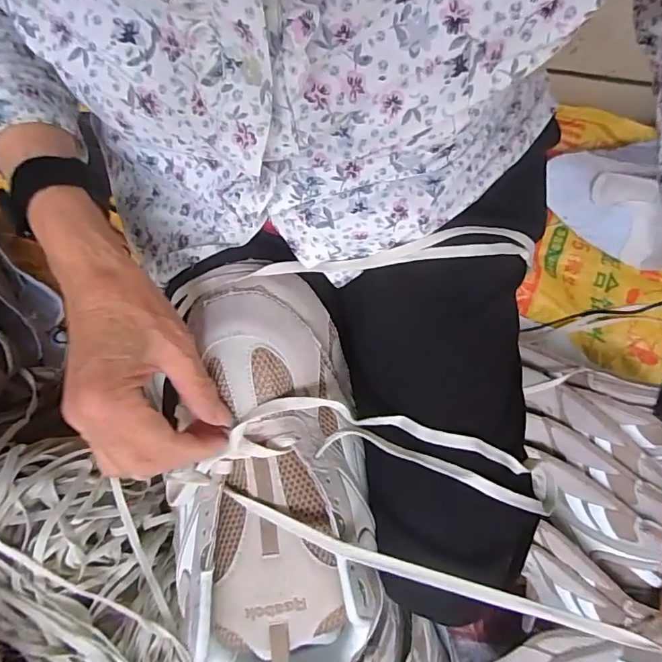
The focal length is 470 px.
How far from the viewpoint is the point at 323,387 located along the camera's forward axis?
0.346 metres

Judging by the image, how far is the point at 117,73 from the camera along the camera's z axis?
23.5 cm

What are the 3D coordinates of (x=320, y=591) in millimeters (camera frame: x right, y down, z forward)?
(-6, 162, 300)

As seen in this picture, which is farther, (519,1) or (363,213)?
(363,213)

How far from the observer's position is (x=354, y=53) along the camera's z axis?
0.697 ft

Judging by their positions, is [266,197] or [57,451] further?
[57,451]

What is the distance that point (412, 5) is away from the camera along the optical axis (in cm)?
19.4

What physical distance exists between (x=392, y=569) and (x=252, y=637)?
0.100 metres

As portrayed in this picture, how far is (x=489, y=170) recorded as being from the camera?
1.124ft

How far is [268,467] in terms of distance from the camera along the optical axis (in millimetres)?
313

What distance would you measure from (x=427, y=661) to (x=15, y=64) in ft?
2.248

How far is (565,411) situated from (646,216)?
395 mm

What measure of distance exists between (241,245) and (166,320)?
0.310 ft

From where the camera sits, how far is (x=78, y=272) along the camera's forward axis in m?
0.270

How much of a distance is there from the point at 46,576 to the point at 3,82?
0.419 metres

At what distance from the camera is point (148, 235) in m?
0.371

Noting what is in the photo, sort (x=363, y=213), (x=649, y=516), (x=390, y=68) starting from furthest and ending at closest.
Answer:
(x=649, y=516) > (x=363, y=213) > (x=390, y=68)

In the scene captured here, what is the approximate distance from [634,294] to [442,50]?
72.5cm

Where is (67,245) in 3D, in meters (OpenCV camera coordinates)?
(-0.150, -0.050, 0.272)

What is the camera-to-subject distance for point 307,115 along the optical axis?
237 mm

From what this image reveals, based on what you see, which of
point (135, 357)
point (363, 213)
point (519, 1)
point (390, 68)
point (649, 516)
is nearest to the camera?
point (519, 1)

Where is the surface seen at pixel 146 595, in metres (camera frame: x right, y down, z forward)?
(-0.193, 0.277, 0.511)
